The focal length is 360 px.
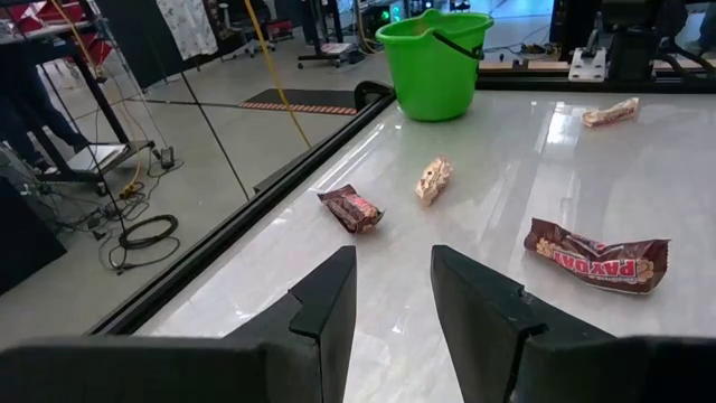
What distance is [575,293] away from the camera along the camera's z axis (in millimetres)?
272

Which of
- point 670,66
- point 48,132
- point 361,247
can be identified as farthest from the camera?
point 48,132

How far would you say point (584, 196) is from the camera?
0.365 metres

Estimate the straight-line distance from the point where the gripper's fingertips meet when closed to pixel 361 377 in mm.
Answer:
166

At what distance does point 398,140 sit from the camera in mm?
532

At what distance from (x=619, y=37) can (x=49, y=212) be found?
260.9 centimetres

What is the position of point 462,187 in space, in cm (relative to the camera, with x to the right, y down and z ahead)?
(11.5, -2.0, 41.1)

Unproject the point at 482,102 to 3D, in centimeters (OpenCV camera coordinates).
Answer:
(20.3, -17.1, 60.4)

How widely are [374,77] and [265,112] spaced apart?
1107mm

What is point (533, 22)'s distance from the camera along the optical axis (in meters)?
3.782

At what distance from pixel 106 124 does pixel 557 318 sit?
3.721 metres

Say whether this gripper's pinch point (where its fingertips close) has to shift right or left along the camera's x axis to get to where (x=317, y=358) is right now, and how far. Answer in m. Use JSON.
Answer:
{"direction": "left", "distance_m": 0.017}

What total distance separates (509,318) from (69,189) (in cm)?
319.5

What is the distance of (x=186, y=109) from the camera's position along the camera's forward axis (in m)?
3.727

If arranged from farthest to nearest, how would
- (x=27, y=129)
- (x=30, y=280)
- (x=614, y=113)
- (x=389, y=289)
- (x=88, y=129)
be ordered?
(x=88, y=129) > (x=27, y=129) > (x=30, y=280) > (x=614, y=113) > (x=389, y=289)

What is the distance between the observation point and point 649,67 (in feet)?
1.754

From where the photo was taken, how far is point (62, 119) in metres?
2.417

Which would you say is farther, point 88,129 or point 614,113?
point 88,129

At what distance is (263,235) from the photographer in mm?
392

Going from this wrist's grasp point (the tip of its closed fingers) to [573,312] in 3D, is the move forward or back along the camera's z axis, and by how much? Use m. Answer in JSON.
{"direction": "forward", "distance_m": 0.150}

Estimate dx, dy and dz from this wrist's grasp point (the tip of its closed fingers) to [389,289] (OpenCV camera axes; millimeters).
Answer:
(14, 51, 195)

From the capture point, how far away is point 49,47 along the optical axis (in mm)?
2236

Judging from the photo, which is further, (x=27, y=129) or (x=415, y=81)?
(x=27, y=129)

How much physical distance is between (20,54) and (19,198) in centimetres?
99.8

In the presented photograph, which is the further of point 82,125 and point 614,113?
point 82,125

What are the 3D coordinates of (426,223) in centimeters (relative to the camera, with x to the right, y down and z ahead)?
(6.7, 1.8, 36.9)

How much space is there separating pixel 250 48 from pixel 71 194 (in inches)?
150.07
